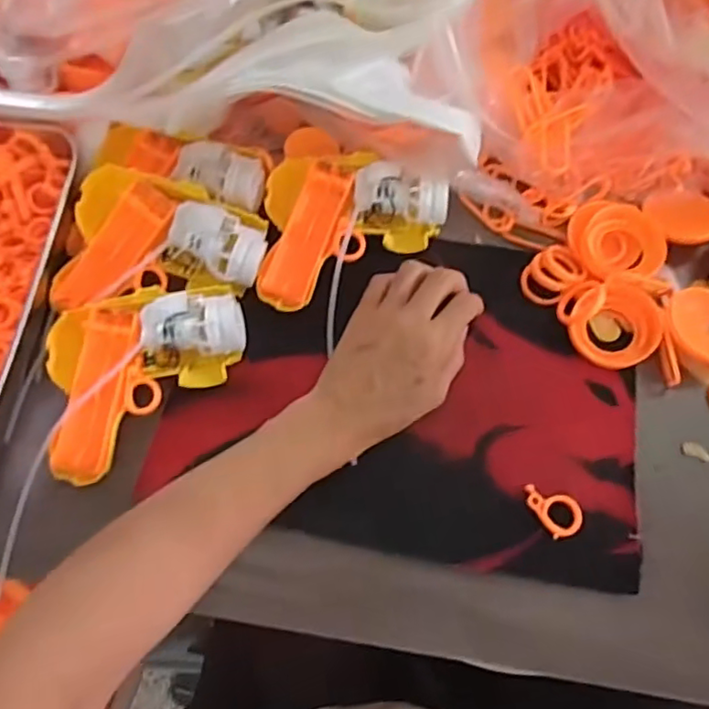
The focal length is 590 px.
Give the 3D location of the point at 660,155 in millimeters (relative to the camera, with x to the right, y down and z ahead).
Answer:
(226, -147, 443)

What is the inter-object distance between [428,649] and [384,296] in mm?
218

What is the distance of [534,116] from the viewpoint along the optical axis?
432mm

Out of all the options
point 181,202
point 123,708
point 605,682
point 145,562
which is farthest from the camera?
point 123,708

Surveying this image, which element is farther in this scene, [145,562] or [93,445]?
[93,445]

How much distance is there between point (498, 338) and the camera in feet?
1.409

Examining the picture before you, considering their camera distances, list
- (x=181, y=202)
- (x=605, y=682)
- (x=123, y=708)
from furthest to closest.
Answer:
(x=123, y=708), (x=181, y=202), (x=605, y=682)

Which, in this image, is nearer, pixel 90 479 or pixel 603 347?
pixel 90 479

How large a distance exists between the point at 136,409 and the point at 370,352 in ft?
0.531

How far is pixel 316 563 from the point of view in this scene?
370mm

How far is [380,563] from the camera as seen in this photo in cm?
37.6

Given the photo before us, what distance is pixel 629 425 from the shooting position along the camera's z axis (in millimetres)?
408

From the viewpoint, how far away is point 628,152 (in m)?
0.456

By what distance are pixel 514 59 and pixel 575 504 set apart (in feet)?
1.039

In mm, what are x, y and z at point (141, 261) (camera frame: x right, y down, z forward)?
(-155, -68, 423)

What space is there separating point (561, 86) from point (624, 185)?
0.093 metres

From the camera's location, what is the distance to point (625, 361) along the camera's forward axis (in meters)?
0.420

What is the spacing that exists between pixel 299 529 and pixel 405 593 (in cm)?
7.5

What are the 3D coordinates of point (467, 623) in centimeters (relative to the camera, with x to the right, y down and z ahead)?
(6.7, 16.1, 36.4)

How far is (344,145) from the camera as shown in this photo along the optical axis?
1.512 ft

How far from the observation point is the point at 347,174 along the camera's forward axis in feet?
1.462

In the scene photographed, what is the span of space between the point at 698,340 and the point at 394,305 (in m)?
0.215

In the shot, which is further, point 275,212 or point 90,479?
point 275,212
